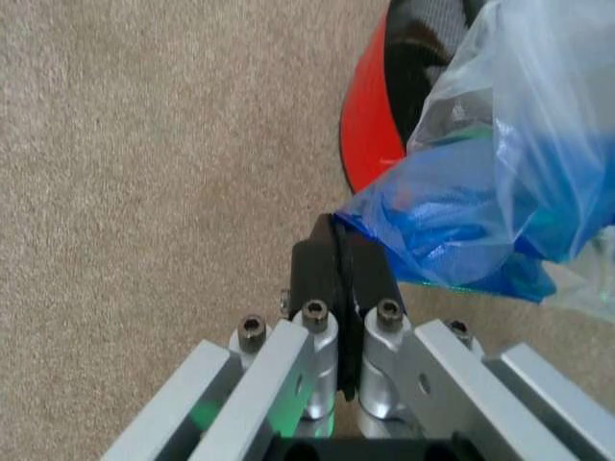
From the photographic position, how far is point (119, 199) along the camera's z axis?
33.1 centimetres

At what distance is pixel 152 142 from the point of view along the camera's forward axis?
33.9 centimetres

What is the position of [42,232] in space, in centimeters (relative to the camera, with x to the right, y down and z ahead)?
(-26.8, 0.0, 31.5)

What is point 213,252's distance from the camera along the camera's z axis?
13.78 inches

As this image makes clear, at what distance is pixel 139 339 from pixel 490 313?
0.44 m

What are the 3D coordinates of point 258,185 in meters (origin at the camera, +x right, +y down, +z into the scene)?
(-0.054, -0.041, 0.363)

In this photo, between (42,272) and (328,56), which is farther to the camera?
(328,56)

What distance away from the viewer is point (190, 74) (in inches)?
13.75

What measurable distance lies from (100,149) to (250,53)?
18.1 centimetres

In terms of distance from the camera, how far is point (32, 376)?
31.1 centimetres

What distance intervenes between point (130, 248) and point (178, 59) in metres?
0.17

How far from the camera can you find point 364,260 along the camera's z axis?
0.11m

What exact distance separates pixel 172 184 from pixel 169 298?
0.305 ft

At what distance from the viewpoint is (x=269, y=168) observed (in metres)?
0.36

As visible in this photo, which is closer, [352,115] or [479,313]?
[352,115]

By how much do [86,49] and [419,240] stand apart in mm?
377

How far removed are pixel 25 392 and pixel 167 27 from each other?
0.32 m

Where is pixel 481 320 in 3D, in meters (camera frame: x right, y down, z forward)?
(0.236, 0.088, 0.417)

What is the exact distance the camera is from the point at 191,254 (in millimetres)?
345

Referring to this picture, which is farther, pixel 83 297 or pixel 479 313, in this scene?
pixel 479 313

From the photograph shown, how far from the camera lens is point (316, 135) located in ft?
1.24
